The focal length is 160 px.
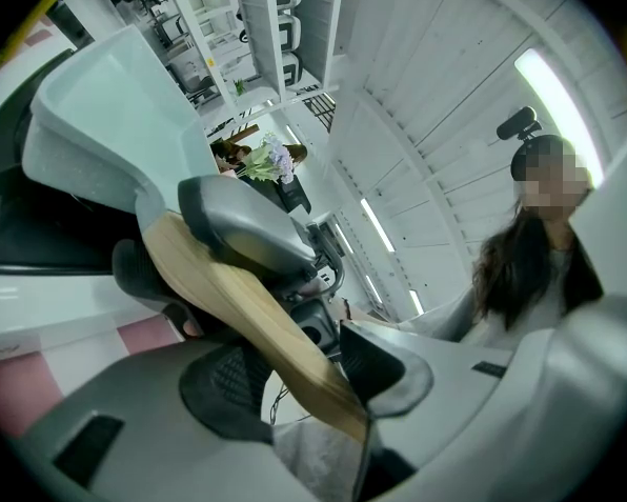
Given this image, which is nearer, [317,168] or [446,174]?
[446,174]

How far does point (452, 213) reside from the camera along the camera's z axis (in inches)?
67.90

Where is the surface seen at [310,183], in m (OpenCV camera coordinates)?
(-0.074, -2.002, 4.493)

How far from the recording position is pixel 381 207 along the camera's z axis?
10.883 feet

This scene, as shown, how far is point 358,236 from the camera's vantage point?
188.39 inches

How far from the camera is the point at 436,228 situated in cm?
216.5

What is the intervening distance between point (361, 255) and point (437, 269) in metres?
2.353

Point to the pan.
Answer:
[110, 115]

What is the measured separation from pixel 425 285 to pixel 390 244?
52.08 inches

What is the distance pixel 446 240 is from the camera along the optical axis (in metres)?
2.063

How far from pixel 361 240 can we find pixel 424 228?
232.9 cm

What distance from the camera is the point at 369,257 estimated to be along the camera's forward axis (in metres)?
4.588

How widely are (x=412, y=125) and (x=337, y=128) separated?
177.2 centimetres

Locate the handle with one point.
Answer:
[247, 315]

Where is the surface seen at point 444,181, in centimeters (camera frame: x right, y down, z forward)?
(168.3, -87.7, 160.9)

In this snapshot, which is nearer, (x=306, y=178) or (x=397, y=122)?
(x=397, y=122)

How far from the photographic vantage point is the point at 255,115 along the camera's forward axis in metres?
1.013

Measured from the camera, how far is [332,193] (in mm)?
4573

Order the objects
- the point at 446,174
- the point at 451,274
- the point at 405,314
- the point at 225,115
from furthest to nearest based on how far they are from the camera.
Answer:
the point at 405,314 > the point at 451,274 > the point at 446,174 > the point at 225,115
